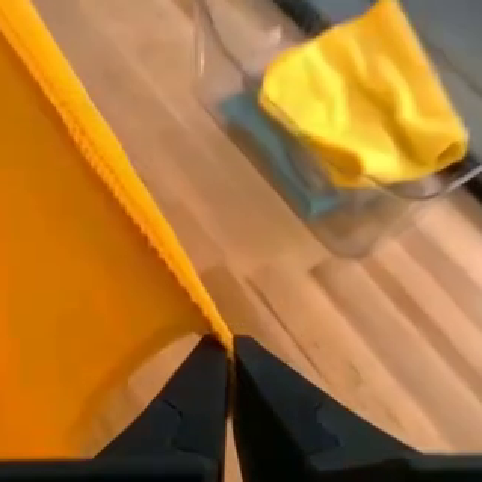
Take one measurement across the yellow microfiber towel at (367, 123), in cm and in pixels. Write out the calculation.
Physical span ≈ 15.3 cm
Endpoints: (320, 35), (398, 181)
Span in pixels = √((398 - 320)² + (181 - 35)²) = 166 px
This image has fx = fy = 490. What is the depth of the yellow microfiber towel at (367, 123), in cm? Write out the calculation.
Distance = focal length × physical span / span in pixels = 490 × 15.3 / 166 = 45.2 cm
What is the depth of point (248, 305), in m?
0.39
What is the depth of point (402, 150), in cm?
43.5
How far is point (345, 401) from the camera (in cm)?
36.3
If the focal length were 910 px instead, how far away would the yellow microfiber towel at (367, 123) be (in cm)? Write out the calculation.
Distance = focal length × physical span / span in pixels = 910 × 15.3 / 166 = 83.9 cm
